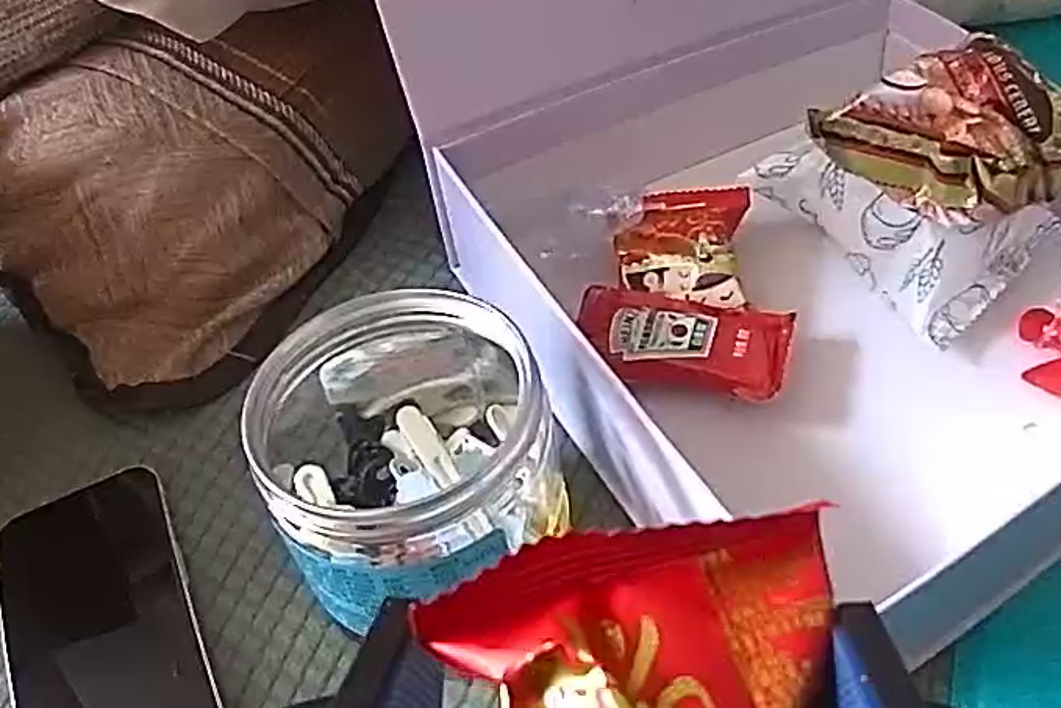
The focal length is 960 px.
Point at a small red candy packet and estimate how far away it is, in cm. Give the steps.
Location: (686, 246)
Edge pixels: (613, 243), (735, 247)
Size in pixels = sqrt((735 - 613)^2 + (247 - 243)^2) = 122 px
Actual size ≈ 4.3 cm
Distance from the camera = focal length * actual size / size in pixels = 960 * 4.3 / 122 = 33.8 cm
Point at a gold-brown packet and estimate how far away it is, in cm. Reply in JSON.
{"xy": [960, 128], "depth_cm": 28.6}
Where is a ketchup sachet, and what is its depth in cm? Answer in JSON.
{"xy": [686, 339], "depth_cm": 31.3}
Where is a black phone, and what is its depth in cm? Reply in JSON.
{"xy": [116, 660], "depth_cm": 25.6}
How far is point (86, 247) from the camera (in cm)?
32.5
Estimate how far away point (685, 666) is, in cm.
10.5
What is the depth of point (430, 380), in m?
0.267
